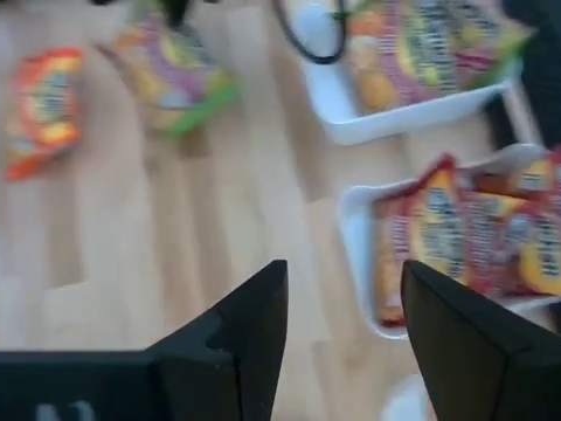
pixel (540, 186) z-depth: 29.7 centimetres.
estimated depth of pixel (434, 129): 42.4 centimetres.
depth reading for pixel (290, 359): 40.0 centimetres.
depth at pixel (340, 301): 40.3 centimetres.
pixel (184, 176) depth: 45.9 centimetres.
